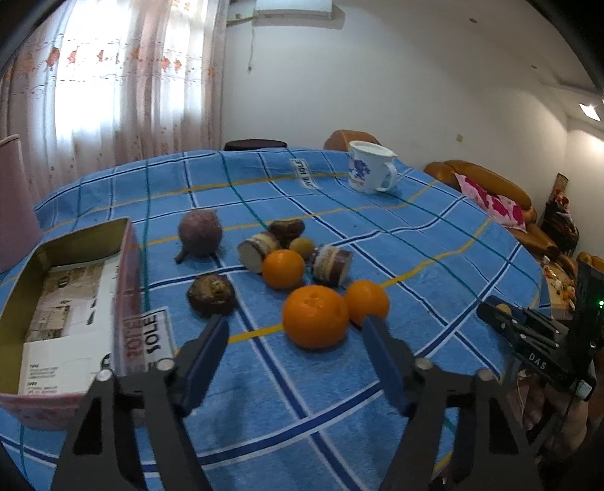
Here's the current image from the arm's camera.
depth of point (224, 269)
It's about 218 millimeters away.
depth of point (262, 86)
It's about 1959 millimeters away.
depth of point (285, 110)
It's about 2112 millimeters away.
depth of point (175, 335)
It's about 150 millimeters away.
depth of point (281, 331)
It's about 166 millimeters away.
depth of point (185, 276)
It's about 203 millimeters away.
